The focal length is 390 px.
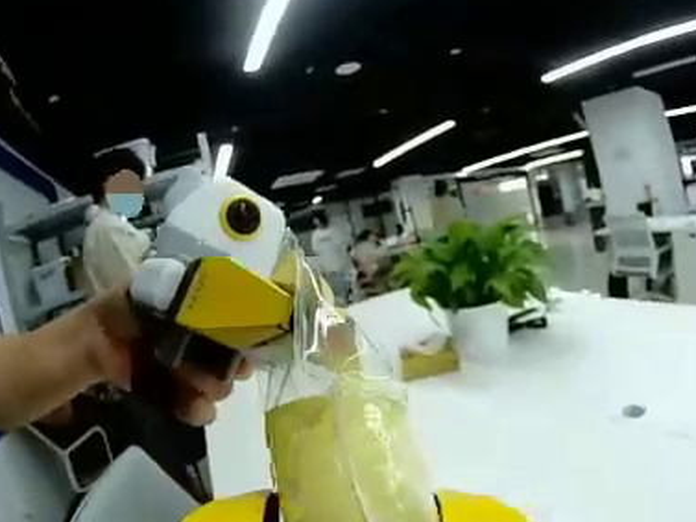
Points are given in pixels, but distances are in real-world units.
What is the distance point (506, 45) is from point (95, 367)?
429.3cm

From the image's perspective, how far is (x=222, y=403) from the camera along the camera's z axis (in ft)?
3.149

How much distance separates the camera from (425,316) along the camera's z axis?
1.360 m

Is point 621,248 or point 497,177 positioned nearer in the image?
point 621,248

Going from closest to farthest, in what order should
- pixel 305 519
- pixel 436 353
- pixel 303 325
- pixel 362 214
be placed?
pixel 305 519 → pixel 303 325 → pixel 436 353 → pixel 362 214

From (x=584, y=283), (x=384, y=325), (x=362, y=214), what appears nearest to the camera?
(x=384, y=325)

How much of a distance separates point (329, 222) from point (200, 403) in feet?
18.427

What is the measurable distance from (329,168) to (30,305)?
451.0cm

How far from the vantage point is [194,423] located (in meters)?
0.194

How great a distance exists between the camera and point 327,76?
356.8 cm

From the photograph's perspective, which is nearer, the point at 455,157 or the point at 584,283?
the point at 584,283

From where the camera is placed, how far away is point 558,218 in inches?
206.27

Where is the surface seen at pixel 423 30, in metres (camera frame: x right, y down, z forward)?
(0.651, -2.098, 3.022)

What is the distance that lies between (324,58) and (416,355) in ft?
10.503

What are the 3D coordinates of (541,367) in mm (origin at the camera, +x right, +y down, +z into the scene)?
(396, 206, 703)

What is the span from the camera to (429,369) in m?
0.817

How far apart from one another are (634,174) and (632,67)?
152.6cm

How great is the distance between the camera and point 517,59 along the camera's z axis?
144.18 inches

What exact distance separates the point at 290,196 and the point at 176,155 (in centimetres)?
206.7

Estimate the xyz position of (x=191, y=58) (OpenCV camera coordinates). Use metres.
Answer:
(-1.206, -1.642, 2.603)

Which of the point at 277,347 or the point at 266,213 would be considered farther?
the point at 266,213

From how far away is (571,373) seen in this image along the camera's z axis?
2.087 ft

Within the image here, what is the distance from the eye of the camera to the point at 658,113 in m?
3.878
